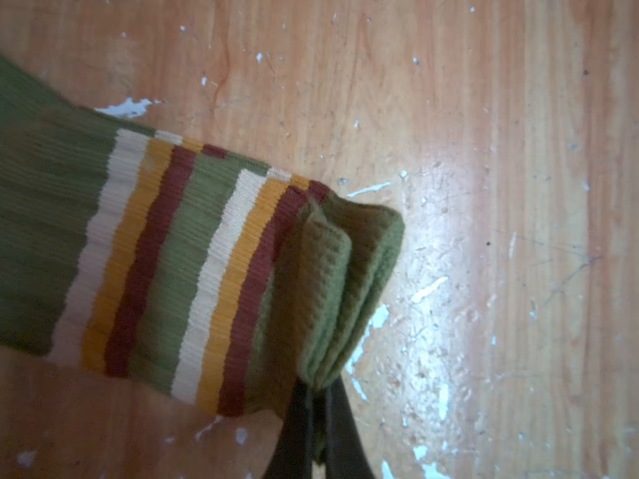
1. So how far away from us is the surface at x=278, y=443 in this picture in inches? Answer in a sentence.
It's about 2.6 in away.
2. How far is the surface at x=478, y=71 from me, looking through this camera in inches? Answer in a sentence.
Its depth is about 5.1 in.
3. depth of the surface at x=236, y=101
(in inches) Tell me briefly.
Around 4.7 in.
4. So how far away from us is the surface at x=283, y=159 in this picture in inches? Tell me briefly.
Approximately 4.7 in.
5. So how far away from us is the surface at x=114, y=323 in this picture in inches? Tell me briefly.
4.3 in or so.
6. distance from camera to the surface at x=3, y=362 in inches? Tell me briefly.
Estimated at 4.3 in.
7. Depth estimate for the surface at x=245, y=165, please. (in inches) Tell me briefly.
Depth: 4.6 in.
